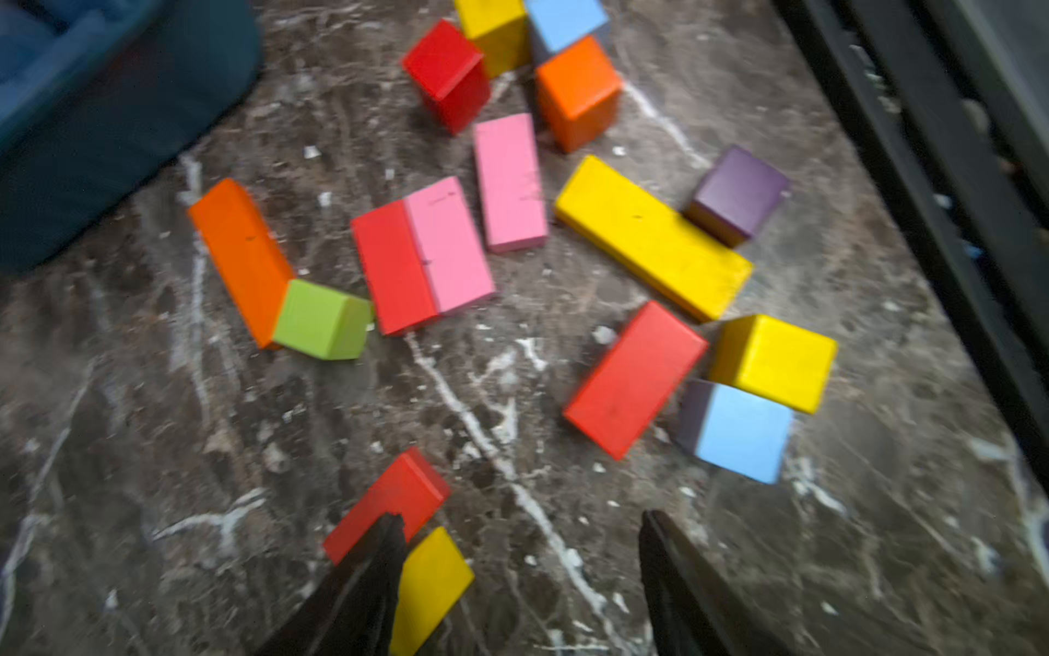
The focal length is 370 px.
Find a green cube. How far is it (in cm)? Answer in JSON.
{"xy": [322, 324], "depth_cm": 17.2}
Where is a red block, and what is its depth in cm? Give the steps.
Pixel: (642, 370)
Opposite edges: (591, 437), (679, 321)
Span in the image = sqrt((679 - 591)**2 + (437 - 321)**2) = 146 px
Actual span ~ 5.8 cm
Distance from the camera = focal length * actual span / span in the image = 370 * 5.8 / 146 = 14.7 cm
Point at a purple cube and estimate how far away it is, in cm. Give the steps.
Pixel: (737, 197)
Opposite edges: (706, 176), (767, 218)
Span in the image = sqrt((767 - 706)**2 + (218 - 176)**2) = 74 px
Actual span ~ 3.0 cm
Distance from the camera = focal length * actual span / span in the image = 370 * 3.0 / 74 = 15.0 cm
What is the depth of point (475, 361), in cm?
19.2
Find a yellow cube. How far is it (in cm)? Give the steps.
Pixel: (773, 358)
Opposite edges: (761, 396), (786, 323)
Span in the image = sqrt((786 - 761)**2 + (396 - 323)**2) = 77 px
Actual span ~ 2.9 cm
Distance from the camera = focal length * actual span / span in the image = 370 * 2.9 / 77 = 13.9 cm
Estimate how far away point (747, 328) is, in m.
0.15
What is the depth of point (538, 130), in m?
0.20
